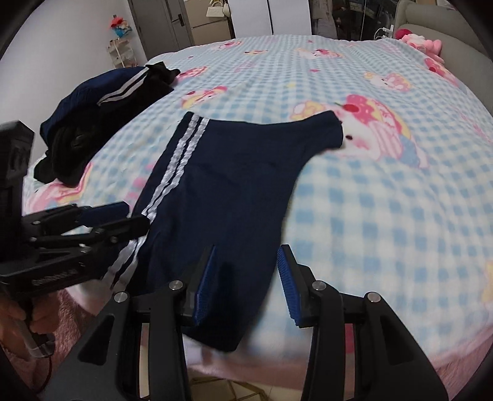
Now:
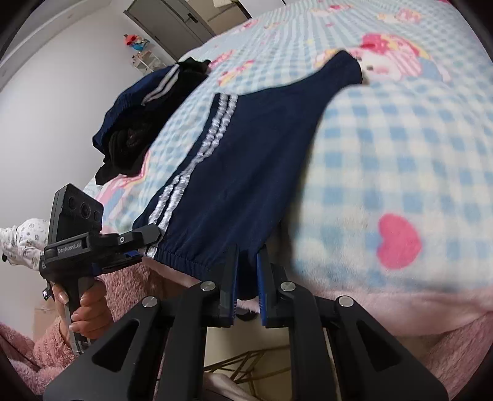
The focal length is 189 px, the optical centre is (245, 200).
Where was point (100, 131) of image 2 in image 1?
[50, 120]
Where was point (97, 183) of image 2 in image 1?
[35, 177]
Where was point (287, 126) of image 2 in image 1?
[254, 196]
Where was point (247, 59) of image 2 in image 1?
[219, 84]
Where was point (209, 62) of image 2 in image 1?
[178, 73]
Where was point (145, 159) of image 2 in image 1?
[85, 171]
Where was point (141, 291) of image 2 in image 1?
[72, 321]
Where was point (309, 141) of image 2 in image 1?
[276, 222]
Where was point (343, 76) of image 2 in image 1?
[323, 145]
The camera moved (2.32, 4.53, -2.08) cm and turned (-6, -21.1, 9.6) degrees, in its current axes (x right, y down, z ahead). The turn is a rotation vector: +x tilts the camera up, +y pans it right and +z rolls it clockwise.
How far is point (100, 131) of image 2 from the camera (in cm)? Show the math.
Same point in image 1: (50, 120)
Lens distortion: too large to triangulate
Depth by eye ≈ 39.6 cm
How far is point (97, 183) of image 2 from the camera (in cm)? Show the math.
Same point in image 1: (35, 177)
Lens distortion: too large to triangulate
Depth by eye ≈ 50.9 cm
